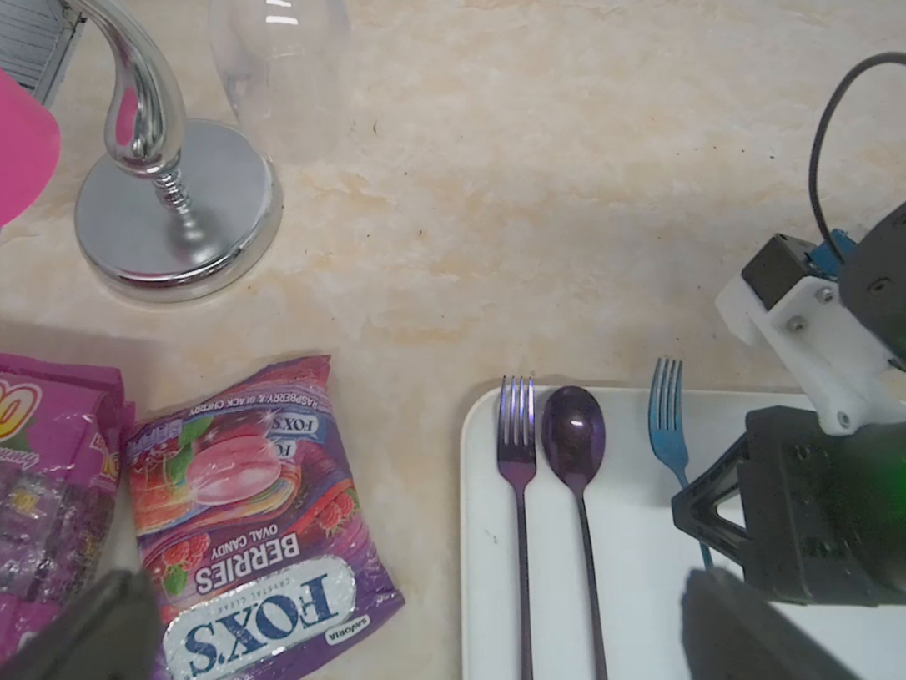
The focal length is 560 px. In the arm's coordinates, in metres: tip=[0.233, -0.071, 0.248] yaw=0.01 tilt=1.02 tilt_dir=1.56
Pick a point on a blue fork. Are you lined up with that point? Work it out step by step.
Blue fork: pixel (667, 440)
Spot straight below the gripper: (382, 617)
Offset right in the image ≈ 0.169 m
Offset up in the image ≈ 0.085 m
Image right, in the arm's axes = (cos(yaw), sin(yaw)) = (cos(0.01), sin(0.01)) = (1.000, 0.010)
Image up, in the arm's axes = (-sin(yaw), cos(yaw)) = (-0.010, 1.000)
Move = offset right × image right + offset up × image up = 0.169 × (1.000, 0.010) + 0.085 × (-0.010, 1.000) = (0.168, 0.087) m
Goal = tip + move = (0.233, -0.071) + (0.168, 0.087) = (0.401, 0.016) m
Length of the move = √(0.168² + 0.087²) = 0.189 m
Lined up (within 0.02 m)? 0.189 ≥ 0.02, so no
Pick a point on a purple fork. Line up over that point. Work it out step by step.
Purple fork: pixel (517, 409)
Spot straight below the gripper: (382, 617)
Offset right in the image ≈ 0.081 m
Offset up in the image ≈ 0.101 m
Image right, in the arm's axes = (cos(yaw), sin(yaw)) = (cos(0.01), sin(0.01)) = (1.000, 0.010)
Image up, in the arm's axes = (-sin(yaw), cos(yaw)) = (-0.010, 1.000)
Move = offset right × image right + offset up × image up = 0.081 × (1.000, 0.010) + 0.101 × (-0.010, 1.000) = (0.080, 0.102) m
Goal = tip + move = (0.233, -0.071) + (0.080, 0.102) = (0.313, 0.031) m
Length of the move = √(0.080² + 0.102²) = 0.130 m
Lined up already (within 0.02 m)? 0.130 ≥ 0.02, so no
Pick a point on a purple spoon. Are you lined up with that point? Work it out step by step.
Purple spoon: pixel (573, 415)
Spot straight below the gripper: (382, 617)
Offset right in the image ≈ 0.112 m
Offset up in the image ≈ 0.095 m
Image right, in the arm's axes = (cos(yaw), sin(yaw)) = (cos(0.01), sin(0.01)) = (1.000, 0.010)
Image up, in the arm's axes = (-sin(yaw), cos(yaw)) = (-0.010, 1.000)
Move = offset right × image right + offset up × image up = 0.112 × (1.000, 0.010) + 0.095 × (-0.010, 1.000) = (0.111, 0.096) m
Goal = tip + move = (0.233, -0.071) + (0.111, 0.096) = (0.344, 0.025) m
Length of the move = √(0.111² + 0.096²) = 0.147 m
Lined up (within 0.02 m)? 0.147 ≥ 0.02, so no
